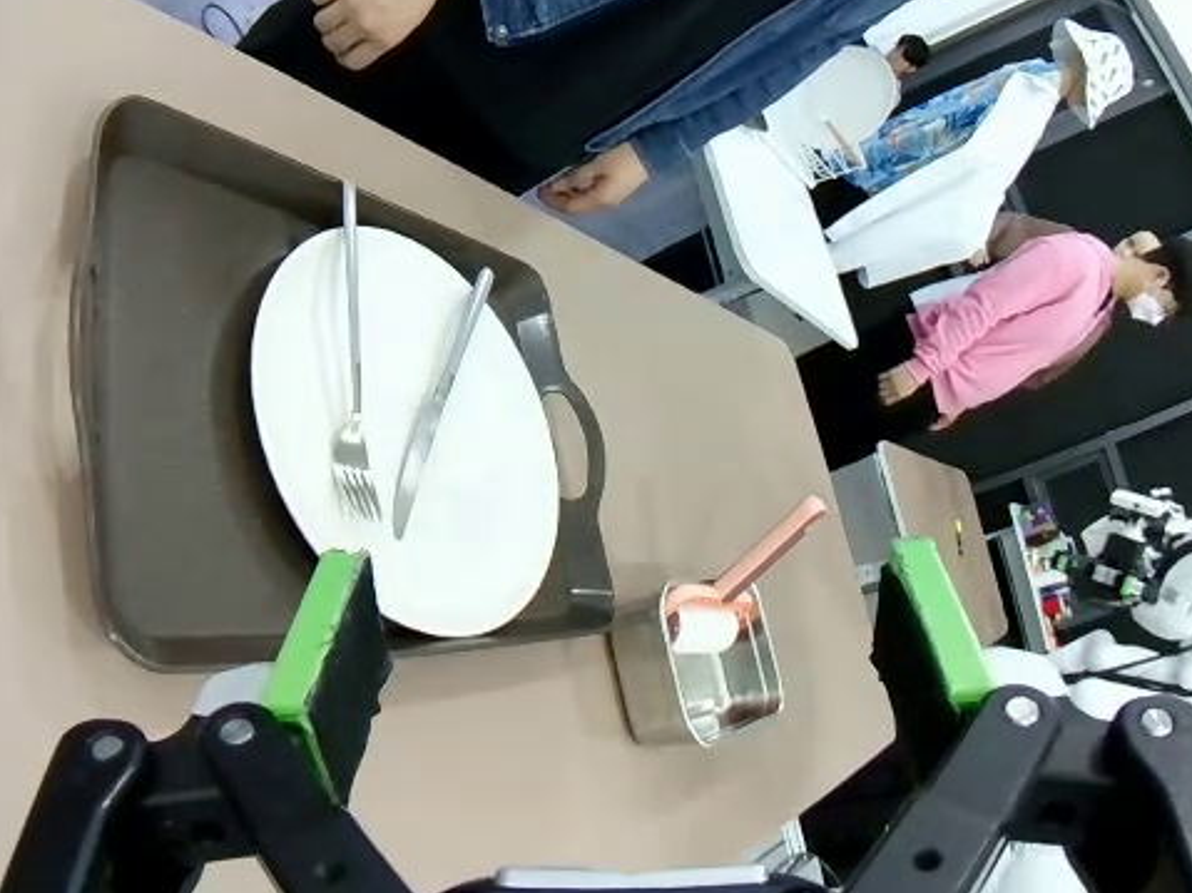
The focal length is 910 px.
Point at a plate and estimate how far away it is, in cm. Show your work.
Position in the image: (496, 526)
Edges: (325, 232), (482, 633)
Span in the image = √((482 − 325)² + (633 − 232)²) = 431 px
Actual span ≈ 25.1 cm
Distance from the camera = focal length × actual span ÷ span in the image = 910 × 25.1 ÷ 431 = 53.0 cm
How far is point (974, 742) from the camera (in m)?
0.090
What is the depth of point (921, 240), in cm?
214.9
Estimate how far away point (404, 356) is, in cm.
54.9
